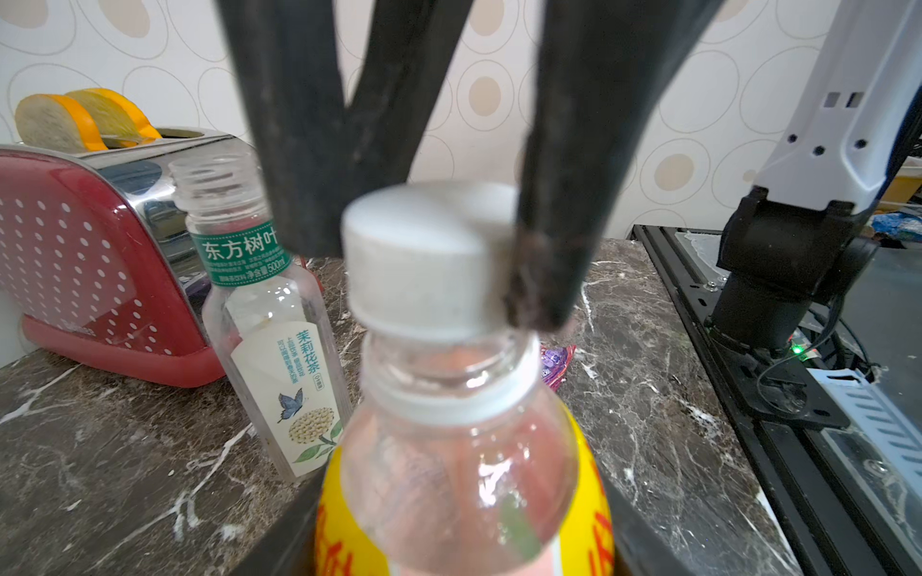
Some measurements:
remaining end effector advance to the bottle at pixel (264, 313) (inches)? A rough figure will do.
3 in
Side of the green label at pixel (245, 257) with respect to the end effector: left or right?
Left
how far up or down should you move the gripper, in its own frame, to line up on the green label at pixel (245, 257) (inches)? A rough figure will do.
1 in up
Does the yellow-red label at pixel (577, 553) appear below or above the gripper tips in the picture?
Below
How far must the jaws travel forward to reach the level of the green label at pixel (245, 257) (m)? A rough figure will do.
0.09 m
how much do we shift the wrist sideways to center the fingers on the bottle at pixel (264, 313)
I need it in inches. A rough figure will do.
4 in left
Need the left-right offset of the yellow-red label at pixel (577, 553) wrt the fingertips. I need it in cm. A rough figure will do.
2 cm right
